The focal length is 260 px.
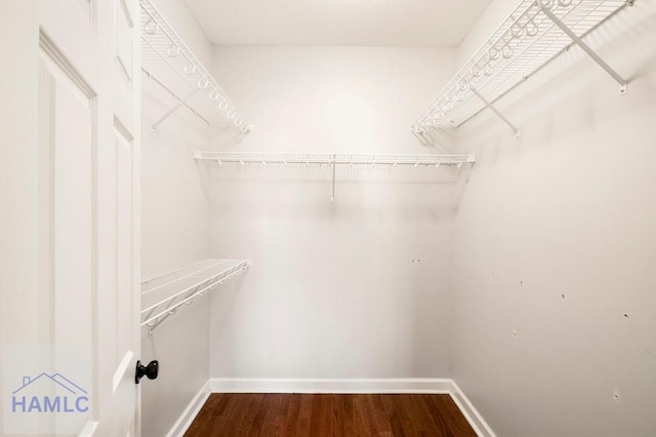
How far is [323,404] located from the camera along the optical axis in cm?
186

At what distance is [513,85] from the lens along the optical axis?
1350mm

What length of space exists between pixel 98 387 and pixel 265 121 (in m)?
1.83

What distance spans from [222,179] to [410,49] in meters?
1.74

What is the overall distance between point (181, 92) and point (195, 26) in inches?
21.5

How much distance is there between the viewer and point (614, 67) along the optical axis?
90 centimetres

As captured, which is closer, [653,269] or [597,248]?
[653,269]

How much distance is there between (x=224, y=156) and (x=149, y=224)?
802 mm

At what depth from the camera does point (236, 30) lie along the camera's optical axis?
6.10 ft

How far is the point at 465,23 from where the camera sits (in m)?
1.77

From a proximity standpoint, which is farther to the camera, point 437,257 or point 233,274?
point 437,257

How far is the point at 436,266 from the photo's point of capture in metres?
2.04

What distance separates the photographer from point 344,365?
2.01m

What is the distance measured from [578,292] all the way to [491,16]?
1.59 m

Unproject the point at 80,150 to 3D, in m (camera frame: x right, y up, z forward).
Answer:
(-0.46, 0.13, 0.50)

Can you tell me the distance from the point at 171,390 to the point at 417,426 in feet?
4.98

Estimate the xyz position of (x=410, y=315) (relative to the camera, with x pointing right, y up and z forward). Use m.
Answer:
(0.64, -0.75, 2.03)

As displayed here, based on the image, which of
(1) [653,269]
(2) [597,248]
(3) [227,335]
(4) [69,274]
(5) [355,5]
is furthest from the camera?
(3) [227,335]

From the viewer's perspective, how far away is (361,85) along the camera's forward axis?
6.66ft

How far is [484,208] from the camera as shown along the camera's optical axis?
5.38 ft

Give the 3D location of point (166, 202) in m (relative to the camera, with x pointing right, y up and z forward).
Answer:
(-0.89, 0.09, 1.45)

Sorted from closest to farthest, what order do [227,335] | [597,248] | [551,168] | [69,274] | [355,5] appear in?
[69,274] → [597,248] → [551,168] → [355,5] → [227,335]

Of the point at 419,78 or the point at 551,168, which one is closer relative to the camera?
the point at 551,168
